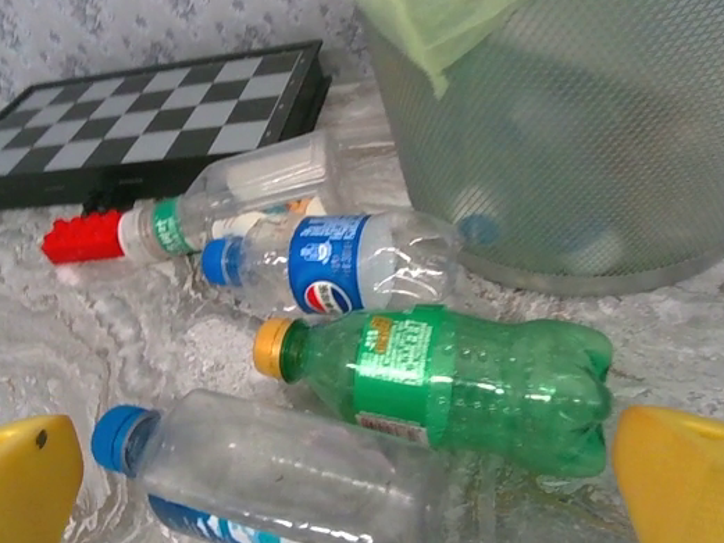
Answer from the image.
Q1. If a tool must reach the green bottle at [437, 377] from the side not facing the blue-capped bottle at [298, 265], is that left or right, from the camera's view?
A1. Right.

Q2. If this photo were printed on clear film and viewed from the front, would the green bottle at [437, 377] be on the right or left of the blue cap at [118, 422]?
A2. Right.

Q3. If the image is revealed gradually from the bottom up, which of the green bottle at [437, 377] or the blue-capped bottle at [298, 265] appears first?
A3. The green bottle.

Q4. If the image were flipped left-to-right, on which side of the yellow cap at [270, 339] would the blue cap at [118, 422] be, left or right?
A4. Right.

Q5. Which of the blue cap at [118, 422] or the blue-capped bottle at [298, 265] leaves more empty space between itself and the bottom of the image?
A5. The blue-capped bottle.

